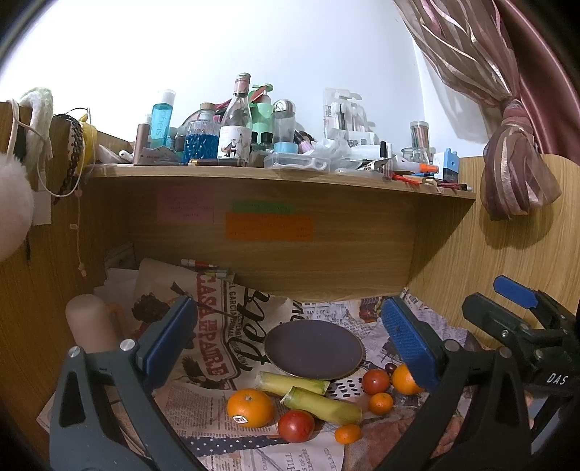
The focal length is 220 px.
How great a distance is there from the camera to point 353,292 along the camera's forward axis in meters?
0.59

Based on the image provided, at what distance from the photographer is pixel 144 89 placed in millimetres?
413

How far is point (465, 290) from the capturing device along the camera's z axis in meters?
0.38

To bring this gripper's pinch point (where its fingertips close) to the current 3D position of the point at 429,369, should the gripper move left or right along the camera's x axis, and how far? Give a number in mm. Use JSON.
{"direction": "right", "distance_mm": 51}

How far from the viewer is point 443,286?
452 mm

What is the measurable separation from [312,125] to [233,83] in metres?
0.23

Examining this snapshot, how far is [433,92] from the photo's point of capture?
486 millimetres

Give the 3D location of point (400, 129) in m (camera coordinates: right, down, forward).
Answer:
(0.322, -0.304, 0.548)

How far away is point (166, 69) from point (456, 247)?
0.88 metres

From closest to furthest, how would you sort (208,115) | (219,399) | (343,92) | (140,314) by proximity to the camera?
1. (219,399)
2. (208,115)
3. (140,314)
4. (343,92)

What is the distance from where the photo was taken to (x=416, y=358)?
69mm

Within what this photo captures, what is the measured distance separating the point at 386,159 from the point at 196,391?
0.48 m

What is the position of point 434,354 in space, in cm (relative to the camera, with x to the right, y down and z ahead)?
(5.3, 4.5, 6.0)

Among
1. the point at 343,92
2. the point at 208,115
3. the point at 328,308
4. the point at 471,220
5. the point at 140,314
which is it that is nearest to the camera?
the point at 208,115

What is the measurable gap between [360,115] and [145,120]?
0.47 m

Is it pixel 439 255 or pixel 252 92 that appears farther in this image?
pixel 439 255

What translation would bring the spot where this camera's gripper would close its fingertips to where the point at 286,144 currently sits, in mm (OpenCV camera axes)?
(-6, -162, 170)

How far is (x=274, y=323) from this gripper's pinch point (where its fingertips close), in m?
0.40

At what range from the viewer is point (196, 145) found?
0.30 m

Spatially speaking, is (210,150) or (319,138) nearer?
(210,150)

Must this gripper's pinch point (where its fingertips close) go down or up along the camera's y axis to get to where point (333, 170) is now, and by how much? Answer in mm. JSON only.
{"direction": "up", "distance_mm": 127}

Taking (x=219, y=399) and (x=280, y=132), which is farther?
(x=280, y=132)

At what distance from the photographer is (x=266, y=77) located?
470mm

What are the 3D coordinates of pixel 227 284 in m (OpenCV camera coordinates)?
(-0.124, 0.101, 0.417)

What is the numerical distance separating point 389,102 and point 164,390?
33.26 inches

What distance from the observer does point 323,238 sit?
0.55 metres

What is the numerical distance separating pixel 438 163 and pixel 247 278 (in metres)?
0.55
